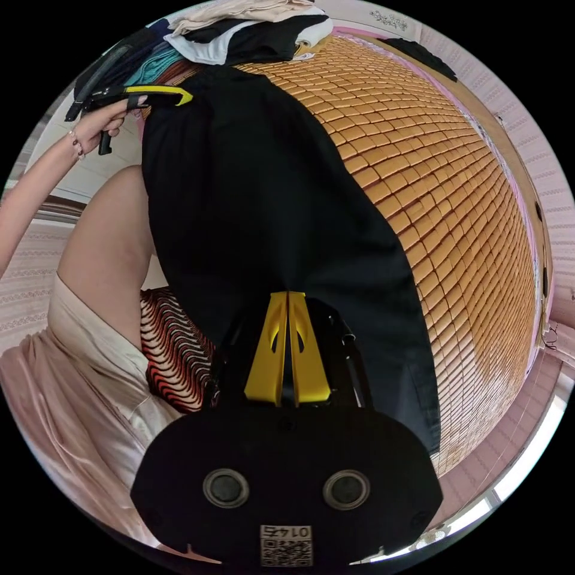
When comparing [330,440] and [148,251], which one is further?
[148,251]

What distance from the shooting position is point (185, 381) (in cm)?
25.8

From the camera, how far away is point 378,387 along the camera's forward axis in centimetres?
20.3

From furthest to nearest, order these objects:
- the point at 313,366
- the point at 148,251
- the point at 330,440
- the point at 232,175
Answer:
the point at 148,251, the point at 232,175, the point at 313,366, the point at 330,440

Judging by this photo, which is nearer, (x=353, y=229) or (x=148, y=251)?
(x=353, y=229)

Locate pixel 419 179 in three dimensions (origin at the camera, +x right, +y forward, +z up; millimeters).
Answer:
(206, 173, 174)

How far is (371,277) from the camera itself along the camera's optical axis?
0.588ft

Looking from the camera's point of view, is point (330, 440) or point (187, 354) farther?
point (187, 354)

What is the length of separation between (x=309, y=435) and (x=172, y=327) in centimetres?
33.7

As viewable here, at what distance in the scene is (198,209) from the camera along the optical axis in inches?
6.80

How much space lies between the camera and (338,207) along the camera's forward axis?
0.558 feet

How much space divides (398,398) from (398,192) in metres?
0.313

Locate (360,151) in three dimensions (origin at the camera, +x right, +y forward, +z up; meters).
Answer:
(0.106, 0.174, 0.202)

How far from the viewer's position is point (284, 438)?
0.040m

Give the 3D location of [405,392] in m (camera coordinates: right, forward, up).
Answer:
(0.191, 0.200, -0.160)

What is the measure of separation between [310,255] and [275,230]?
0.152ft

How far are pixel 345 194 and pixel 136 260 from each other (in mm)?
345

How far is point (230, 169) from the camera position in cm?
16.0

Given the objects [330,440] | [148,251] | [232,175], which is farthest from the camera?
[148,251]

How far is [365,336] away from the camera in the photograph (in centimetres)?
19.2

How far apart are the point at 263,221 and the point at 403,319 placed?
208 mm

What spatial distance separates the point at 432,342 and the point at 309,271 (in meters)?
0.231

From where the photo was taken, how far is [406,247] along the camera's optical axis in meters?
0.187
